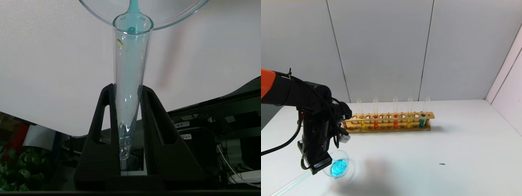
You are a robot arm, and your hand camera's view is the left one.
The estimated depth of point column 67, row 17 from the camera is 6.4 in.
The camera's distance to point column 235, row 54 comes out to 7.7 in.
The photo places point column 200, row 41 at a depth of 7.2 in.
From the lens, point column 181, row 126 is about 13.4 in away.
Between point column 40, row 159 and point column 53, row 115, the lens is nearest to point column 53, row 115.
